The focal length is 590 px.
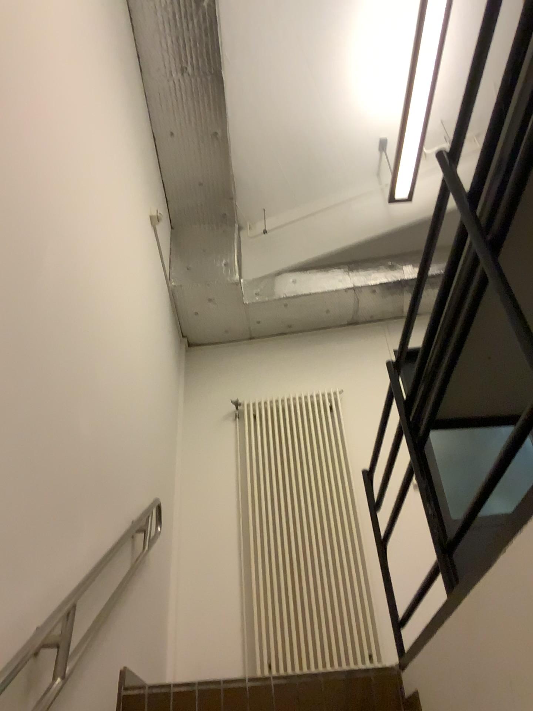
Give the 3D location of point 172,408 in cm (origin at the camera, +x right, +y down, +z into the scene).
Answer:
(-75, 48, 473)

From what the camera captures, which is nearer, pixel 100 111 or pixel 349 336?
pixel 100 111

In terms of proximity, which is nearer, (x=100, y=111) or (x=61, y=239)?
(x=61, y=239)

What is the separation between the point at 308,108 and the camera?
4547 mm

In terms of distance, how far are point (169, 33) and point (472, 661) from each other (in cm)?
373

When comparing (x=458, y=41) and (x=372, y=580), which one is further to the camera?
(x=458, y=41)

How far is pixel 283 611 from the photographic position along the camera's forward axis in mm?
3646

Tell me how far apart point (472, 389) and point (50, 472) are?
1510 millimetres

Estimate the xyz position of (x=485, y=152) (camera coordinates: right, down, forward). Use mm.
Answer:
(535, -474, 1424)

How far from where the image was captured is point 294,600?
367cm

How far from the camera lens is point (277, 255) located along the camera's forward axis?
16.2 feet

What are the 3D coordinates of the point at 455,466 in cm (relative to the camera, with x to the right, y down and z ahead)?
(141, 88, 436)

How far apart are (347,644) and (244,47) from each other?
3.98 metres

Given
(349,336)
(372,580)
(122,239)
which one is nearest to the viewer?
(122,239)

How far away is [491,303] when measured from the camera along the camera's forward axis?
1.83m

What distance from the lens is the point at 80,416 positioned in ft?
7.06

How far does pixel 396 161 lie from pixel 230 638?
3327 millimetres

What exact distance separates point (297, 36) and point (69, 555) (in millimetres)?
3724

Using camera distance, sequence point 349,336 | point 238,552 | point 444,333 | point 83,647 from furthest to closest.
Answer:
1. point 349,336
2. point 238,552
3. point 83,647
4. point 444,333

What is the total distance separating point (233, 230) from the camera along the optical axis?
490 cm

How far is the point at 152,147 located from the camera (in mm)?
4160

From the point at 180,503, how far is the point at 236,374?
114 centimetres

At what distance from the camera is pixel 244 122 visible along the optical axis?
460 centimetres
